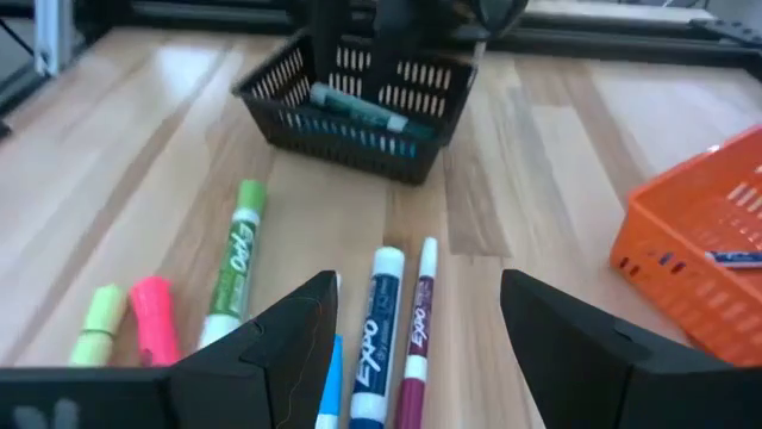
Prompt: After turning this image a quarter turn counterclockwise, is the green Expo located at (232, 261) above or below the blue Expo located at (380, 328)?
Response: below

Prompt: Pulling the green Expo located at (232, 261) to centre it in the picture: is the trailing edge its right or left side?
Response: left

